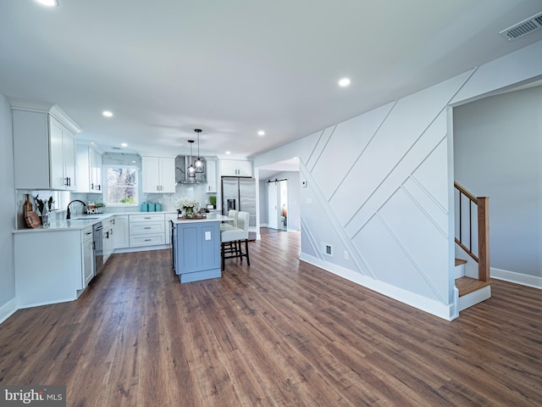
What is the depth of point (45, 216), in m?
3.55
